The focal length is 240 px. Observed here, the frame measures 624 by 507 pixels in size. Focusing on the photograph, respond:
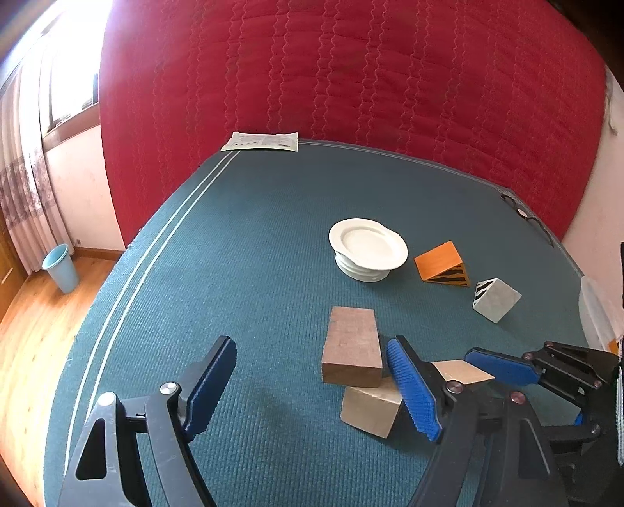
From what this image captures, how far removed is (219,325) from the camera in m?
0.148

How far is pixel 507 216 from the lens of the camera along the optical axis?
354 mm

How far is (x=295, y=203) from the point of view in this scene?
0.265 metres

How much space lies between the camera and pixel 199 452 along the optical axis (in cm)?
9.0

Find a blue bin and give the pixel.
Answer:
(62, 270)

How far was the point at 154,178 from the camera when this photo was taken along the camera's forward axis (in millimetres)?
511

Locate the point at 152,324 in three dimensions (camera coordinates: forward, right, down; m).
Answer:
(0.139, -0.113, 0.036)

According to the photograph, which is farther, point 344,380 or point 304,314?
point 304,314

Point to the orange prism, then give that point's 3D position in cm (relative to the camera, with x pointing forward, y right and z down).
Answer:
(438, 259), at (19.8, 11.4, -1.3)

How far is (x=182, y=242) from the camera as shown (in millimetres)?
201

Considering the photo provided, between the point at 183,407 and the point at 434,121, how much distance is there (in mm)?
637

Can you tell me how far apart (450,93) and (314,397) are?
0.635m

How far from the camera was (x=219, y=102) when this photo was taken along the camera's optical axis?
0.408 m

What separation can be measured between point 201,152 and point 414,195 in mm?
484

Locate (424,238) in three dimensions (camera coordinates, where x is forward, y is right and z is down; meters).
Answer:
(0.248, 0.125, -0.039)

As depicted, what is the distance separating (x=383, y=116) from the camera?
1.433 ft

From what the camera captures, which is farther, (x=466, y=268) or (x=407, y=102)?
(x=407, y=102)

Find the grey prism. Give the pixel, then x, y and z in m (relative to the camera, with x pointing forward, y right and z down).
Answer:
[497,298], at (0.158, 0.155, 0.022)

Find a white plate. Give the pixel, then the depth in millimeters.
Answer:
(369, 245), 192 millimeters

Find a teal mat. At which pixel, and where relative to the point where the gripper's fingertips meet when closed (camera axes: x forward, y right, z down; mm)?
(233, 233), offset (86, -75, -72)

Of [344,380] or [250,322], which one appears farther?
[250,322]

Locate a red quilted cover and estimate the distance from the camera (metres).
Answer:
(351, 78), 0.383 metres

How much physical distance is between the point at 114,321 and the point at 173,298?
0.182ft
